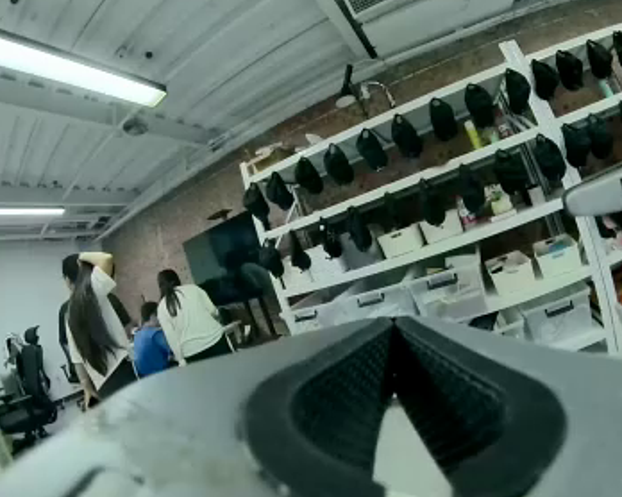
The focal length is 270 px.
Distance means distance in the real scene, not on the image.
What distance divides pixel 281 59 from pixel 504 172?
199.6 centimetres

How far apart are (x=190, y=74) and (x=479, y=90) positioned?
218.9 cm

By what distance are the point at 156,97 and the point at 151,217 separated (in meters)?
2.578

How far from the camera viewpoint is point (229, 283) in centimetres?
252.4

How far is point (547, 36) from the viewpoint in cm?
112.8

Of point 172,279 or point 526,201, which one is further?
point 172,279

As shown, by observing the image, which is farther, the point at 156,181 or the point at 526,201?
the point at 156,181

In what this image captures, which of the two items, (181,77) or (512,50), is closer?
(512,50)

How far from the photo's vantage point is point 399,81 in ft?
5.996

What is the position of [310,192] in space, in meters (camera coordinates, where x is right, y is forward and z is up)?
(-0.013, 1.682, 0.346)

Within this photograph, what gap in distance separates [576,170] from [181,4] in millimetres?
2497

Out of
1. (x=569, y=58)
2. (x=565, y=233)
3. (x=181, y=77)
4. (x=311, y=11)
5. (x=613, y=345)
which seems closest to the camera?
(x=569, y=58)

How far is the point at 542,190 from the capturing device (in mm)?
1203

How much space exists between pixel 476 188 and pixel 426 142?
2.751 feet

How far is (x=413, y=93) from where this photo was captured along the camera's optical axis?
1779mm

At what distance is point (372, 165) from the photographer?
1.458 meters

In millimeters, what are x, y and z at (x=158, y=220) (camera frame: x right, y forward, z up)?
(-2103, 3676, 297)

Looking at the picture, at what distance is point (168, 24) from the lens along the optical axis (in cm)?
135.5

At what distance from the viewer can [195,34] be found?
1.508 m

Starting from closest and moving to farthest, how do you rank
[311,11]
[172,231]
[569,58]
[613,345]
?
[569,58]
[613,345]
[311,11]
[172,231]

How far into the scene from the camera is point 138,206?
371.7 centimetres

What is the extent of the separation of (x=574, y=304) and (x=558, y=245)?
35.0 centimetres

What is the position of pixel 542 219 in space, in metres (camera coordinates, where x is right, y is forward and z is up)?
(1.629, 1.482, 0.128)
